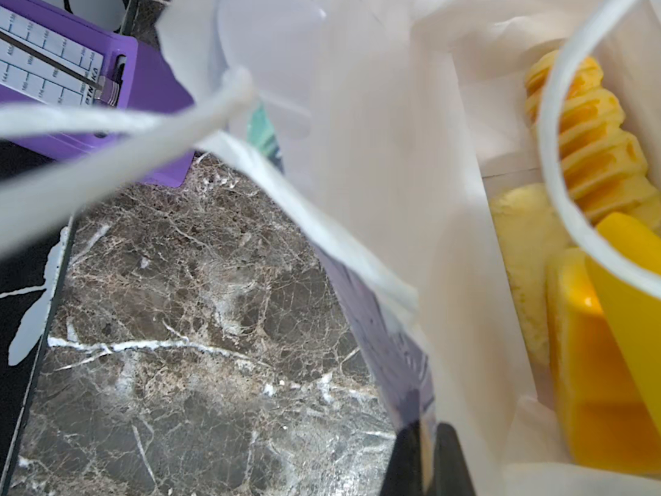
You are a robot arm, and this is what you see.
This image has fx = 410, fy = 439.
The surface at (54,315) has a depth from the camera of 39.2 centimeters.
The range from the camera to the surface at (182,272) is 36.0 centimeters.
Of the surface at (24,60) and the surface at (100,355), the one sitting further away is the surface at (100,355).
Given the surface at (30,371) and the surface at (76,468), the farther one from the lens is the surface at (30,371).
The Euclidean distance from the surface at (182,272) to the surface at (181,380) measures 7.7 centimeters.
In camera coordinates, the surface at (181,380) has a depth of 35.4 centimeters.
